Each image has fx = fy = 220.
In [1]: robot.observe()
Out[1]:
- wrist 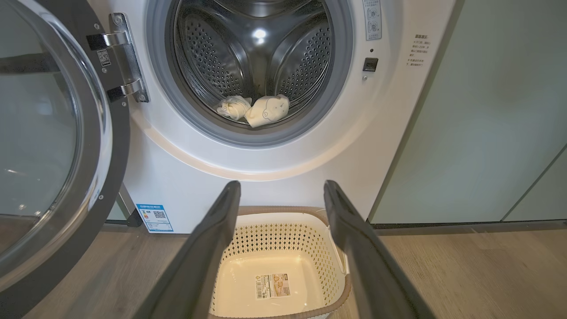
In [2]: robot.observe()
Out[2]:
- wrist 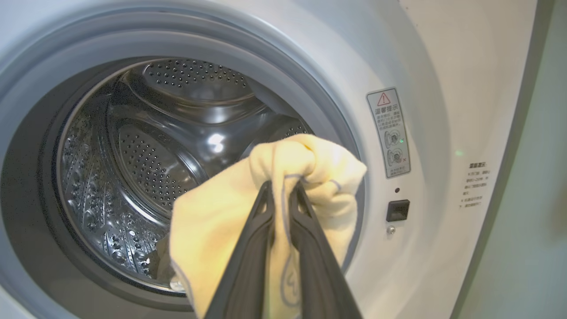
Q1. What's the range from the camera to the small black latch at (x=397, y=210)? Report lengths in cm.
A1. 21.0 cm

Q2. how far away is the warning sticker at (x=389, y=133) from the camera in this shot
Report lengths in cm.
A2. 18.3 cm

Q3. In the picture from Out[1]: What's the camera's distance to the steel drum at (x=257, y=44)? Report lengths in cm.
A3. 62.8 cm

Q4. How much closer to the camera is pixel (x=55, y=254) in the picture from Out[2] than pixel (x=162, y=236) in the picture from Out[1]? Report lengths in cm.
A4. 44.8 cm

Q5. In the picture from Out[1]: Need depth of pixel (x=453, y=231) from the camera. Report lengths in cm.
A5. 68.2 cm

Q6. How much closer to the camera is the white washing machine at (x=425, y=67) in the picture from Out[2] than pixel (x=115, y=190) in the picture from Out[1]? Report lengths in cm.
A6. 20.3 cm

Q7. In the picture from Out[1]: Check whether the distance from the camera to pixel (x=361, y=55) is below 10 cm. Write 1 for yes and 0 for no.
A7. 0

